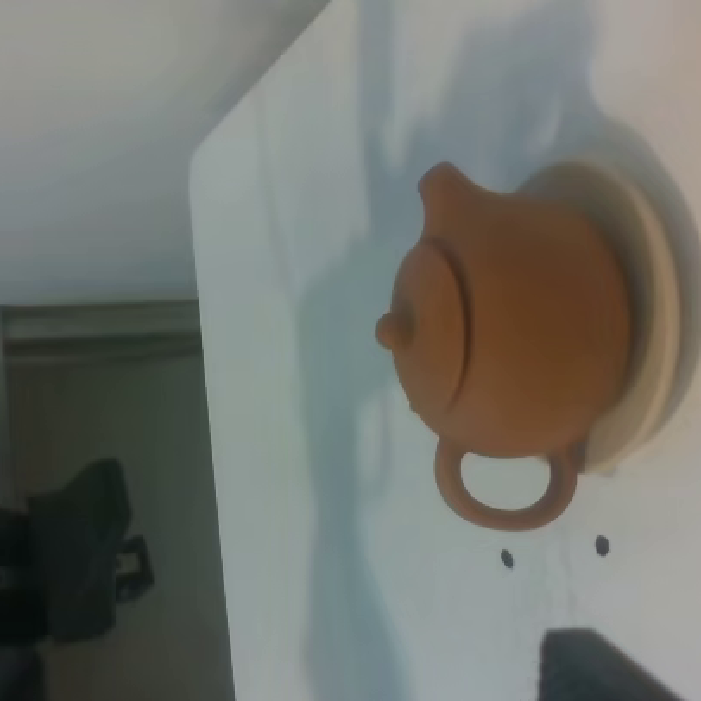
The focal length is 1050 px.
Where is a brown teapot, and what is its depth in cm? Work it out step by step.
Location: (505, 328)
Edge pixels: (454, 510), (545, 202)
Apparent size = sqrt((545 - 454)^2 + (510 - 202)^2) = 321 px
Actual size ≈ 10.6 cm
Distance from the camera = focal length * actual size / apparent size = 1050 * 10.6 / 321 = 34.7 cm
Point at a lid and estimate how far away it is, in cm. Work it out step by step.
Location: (423, 332)
Edge pixels: (418, 244), (425, 422)
Apparent size = sqrt((425 - 418)^2 + (422 - 244)^2) = 178 px
Actual size ≈ 5.8 cm
Distance from the camera = focal length * actual size / apparent size = 1050 * 5.8 / 178 = 34.2 cm
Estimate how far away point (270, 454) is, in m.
0.669
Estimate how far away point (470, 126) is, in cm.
45.9
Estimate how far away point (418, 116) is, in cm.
49.5
